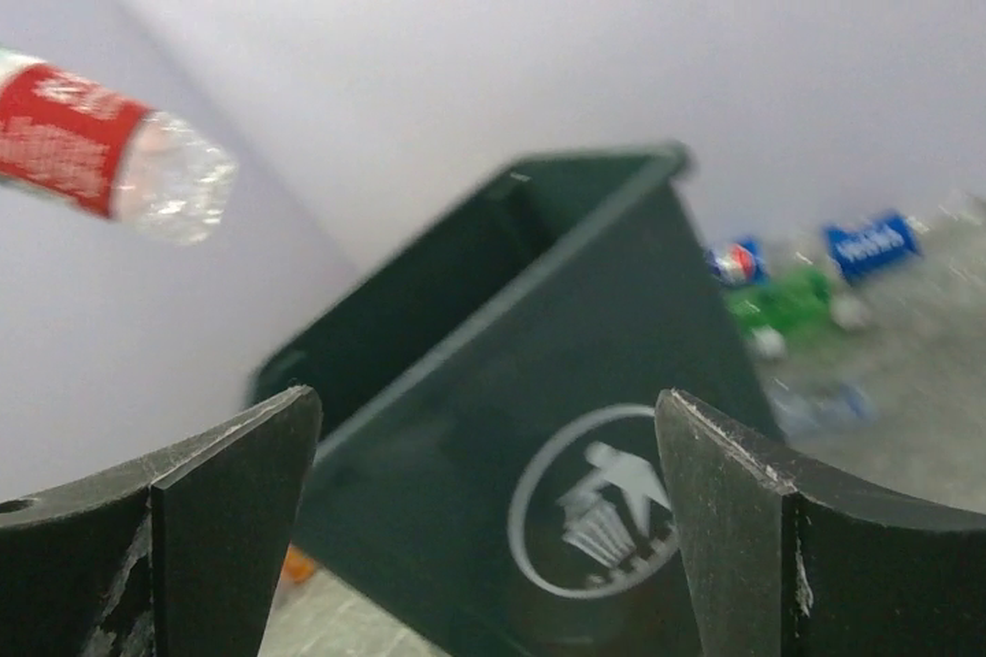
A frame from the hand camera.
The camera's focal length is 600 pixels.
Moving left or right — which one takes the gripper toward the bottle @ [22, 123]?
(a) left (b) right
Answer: a
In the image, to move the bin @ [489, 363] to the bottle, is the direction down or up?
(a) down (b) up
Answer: b
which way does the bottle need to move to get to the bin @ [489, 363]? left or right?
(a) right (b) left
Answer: a
